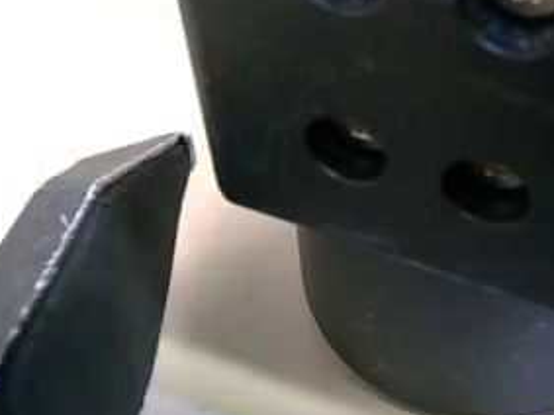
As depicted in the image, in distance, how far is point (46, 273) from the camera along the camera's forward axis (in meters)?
0.067

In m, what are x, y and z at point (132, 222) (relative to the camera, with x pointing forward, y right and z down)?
(0.080, -0.014, 0.001)

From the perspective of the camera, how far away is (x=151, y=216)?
8.6cm

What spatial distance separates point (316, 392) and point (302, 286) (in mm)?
15

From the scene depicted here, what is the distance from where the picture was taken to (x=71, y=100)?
130mm

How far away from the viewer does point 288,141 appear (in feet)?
0.187

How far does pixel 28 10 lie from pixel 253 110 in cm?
10.4

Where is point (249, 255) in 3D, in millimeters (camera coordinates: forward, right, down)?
(109, -3, 6)

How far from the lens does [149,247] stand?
8.6 cm

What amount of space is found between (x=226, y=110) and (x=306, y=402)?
0.163ft

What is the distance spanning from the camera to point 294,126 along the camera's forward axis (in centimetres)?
5.6

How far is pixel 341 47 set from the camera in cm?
5.0

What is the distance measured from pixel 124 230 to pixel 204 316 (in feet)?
0.096

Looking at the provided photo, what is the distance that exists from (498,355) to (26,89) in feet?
0.298

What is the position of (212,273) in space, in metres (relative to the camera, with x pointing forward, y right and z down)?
(0.108, -0.008, 0.009)

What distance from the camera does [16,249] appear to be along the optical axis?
0.071 metres

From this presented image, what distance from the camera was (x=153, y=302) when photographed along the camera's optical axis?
0.289ft
